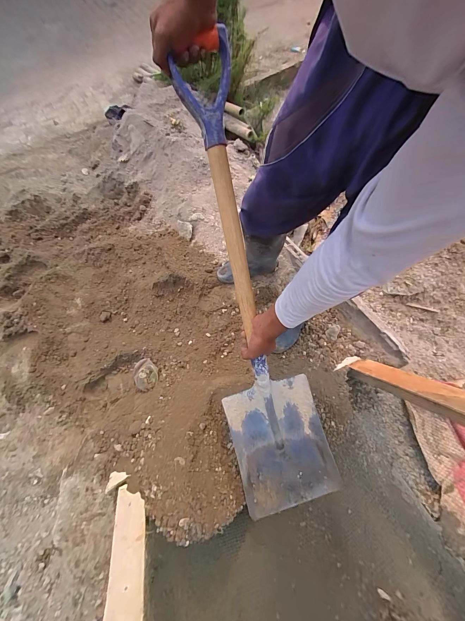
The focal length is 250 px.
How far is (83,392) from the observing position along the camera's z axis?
3.327 ft

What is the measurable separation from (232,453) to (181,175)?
1.437 meters

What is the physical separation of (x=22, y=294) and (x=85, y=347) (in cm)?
57.6

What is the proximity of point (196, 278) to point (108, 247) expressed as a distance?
0.580m

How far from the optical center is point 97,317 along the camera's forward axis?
1.234 metres

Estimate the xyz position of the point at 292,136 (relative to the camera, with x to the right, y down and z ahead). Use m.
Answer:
(0.118, -0.340, 0.498)

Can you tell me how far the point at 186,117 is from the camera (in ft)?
5.451

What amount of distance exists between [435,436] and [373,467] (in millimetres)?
253

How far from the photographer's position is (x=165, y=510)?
622 millimetres

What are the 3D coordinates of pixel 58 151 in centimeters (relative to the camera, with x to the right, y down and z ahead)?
(-147.3, -133.9, 215.1)

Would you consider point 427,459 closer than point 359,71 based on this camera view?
No

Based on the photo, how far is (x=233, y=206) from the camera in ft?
1.625

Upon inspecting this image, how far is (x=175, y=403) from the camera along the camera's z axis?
2.891 feet

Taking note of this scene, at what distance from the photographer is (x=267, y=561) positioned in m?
0.719

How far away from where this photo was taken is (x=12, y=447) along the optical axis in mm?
983

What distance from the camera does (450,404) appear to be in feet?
2.073

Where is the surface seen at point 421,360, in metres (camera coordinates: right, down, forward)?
(0.811, 0.212, 1.090)

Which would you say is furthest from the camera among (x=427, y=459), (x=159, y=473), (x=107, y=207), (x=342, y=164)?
(x=107, y=207)

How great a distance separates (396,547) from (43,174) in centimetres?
288.1

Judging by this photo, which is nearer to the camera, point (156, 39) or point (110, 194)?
point (156, 39)

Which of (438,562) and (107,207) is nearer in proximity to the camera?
(438,562)

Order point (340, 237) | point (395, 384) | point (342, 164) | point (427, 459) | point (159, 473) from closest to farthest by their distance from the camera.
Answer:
point (340, 237) → point (342, 164) → point (159, 473) → point (395, 384) → point (427, 459)

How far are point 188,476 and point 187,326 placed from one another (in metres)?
0.582
